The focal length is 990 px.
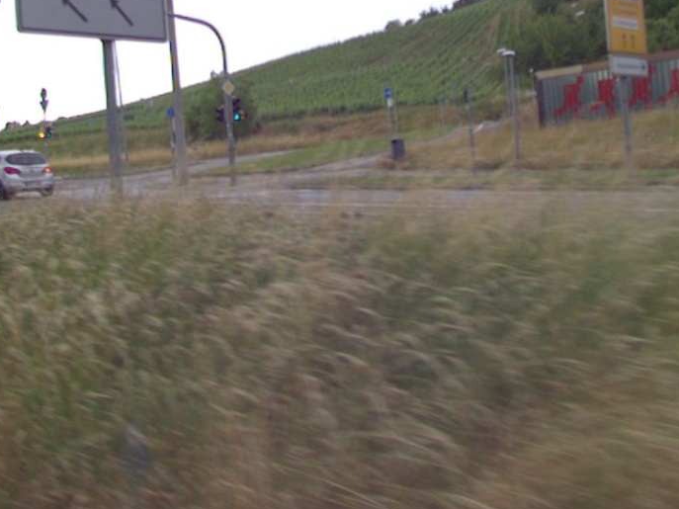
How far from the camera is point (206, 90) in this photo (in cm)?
7161

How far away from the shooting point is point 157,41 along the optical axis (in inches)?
509

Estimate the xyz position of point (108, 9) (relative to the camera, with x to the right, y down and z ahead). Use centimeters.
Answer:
(-298, -306, 1237)

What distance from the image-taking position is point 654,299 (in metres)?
4.59

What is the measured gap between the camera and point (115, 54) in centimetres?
5349

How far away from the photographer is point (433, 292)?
6.04 meters

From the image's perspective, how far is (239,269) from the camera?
5332mm

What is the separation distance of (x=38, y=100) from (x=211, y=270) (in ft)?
154

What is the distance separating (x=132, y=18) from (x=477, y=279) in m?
8.58

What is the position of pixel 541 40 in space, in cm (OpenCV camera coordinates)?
(1572, -1628, 7630)

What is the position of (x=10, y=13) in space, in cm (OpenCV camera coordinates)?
(-381, -271, 1107)

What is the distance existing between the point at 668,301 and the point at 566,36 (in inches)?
3015

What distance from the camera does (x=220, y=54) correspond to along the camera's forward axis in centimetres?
3438

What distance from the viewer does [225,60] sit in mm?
34427

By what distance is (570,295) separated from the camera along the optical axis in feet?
16.5
